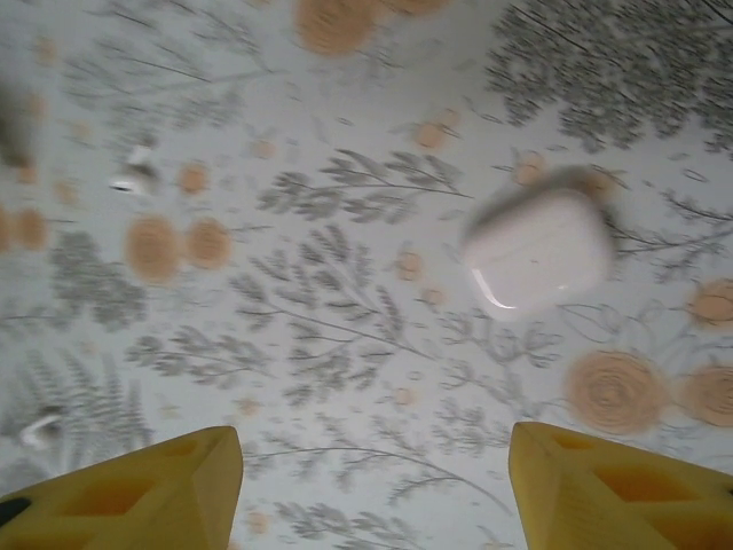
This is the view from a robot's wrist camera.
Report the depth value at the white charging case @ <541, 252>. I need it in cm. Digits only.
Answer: 18.0
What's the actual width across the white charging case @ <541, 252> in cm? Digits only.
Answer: 5.7
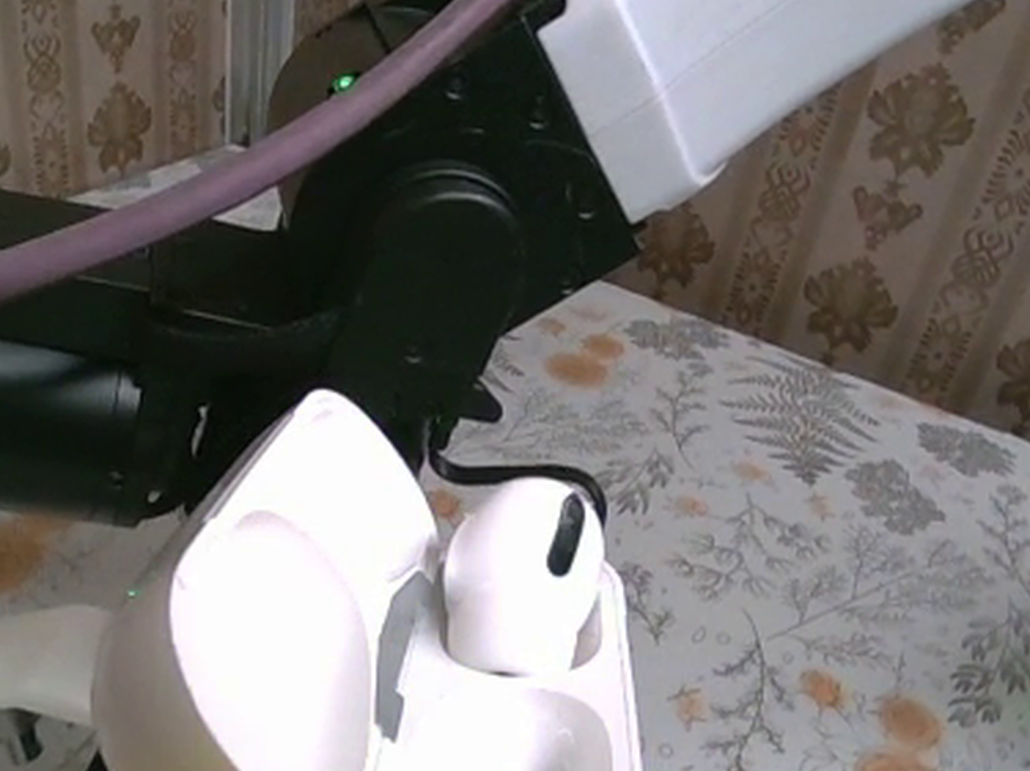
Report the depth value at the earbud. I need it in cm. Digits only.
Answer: 9.9
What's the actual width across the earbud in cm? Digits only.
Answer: 1.5
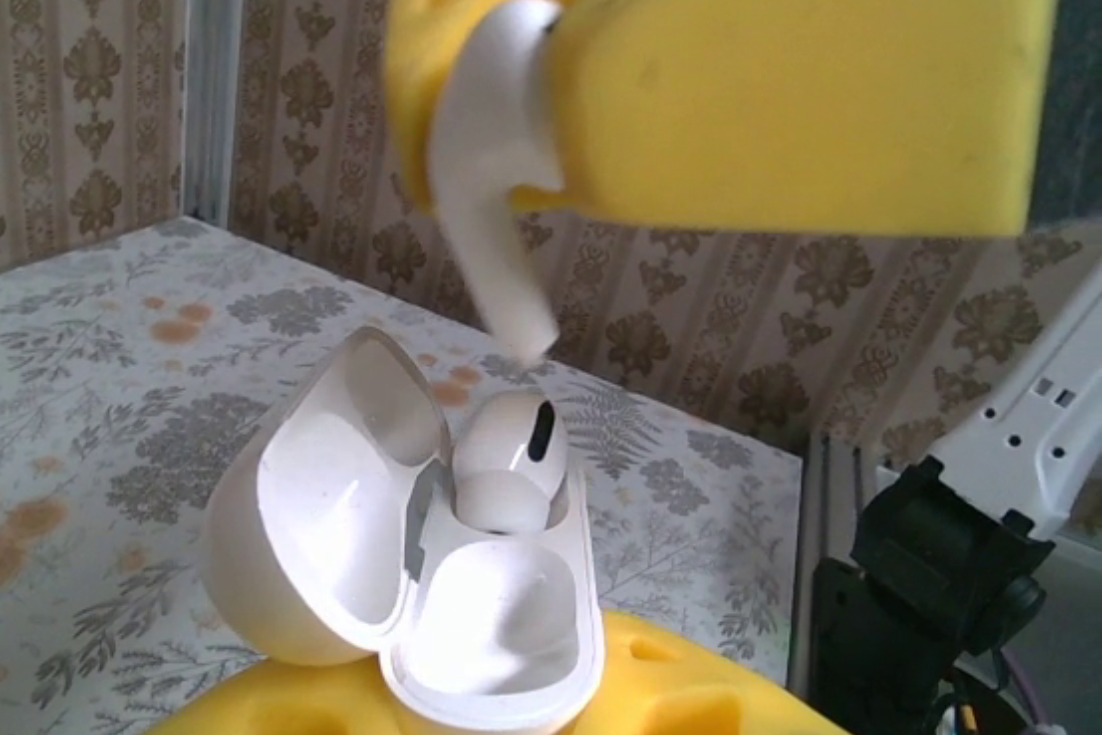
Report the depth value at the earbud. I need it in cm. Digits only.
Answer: 9.7
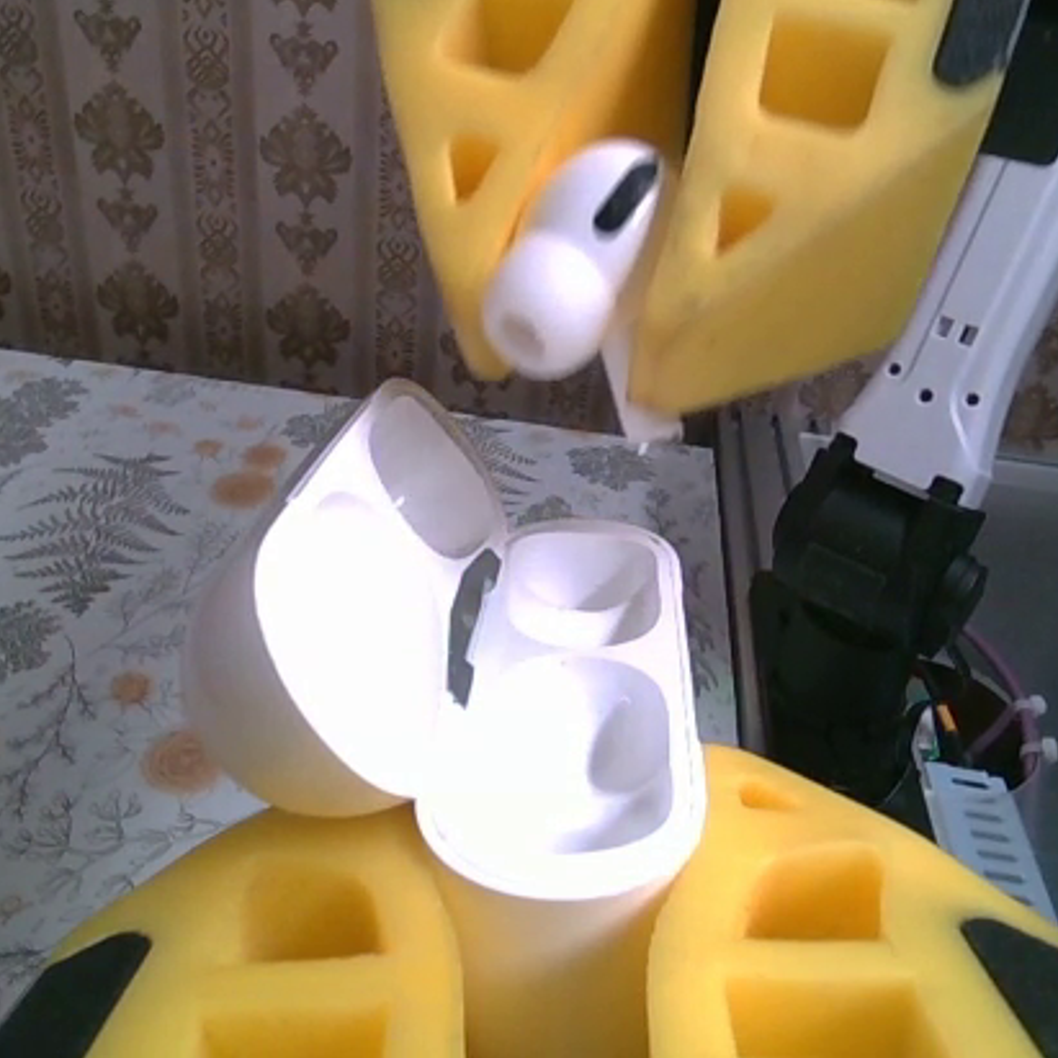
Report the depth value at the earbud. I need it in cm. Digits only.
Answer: 8.7
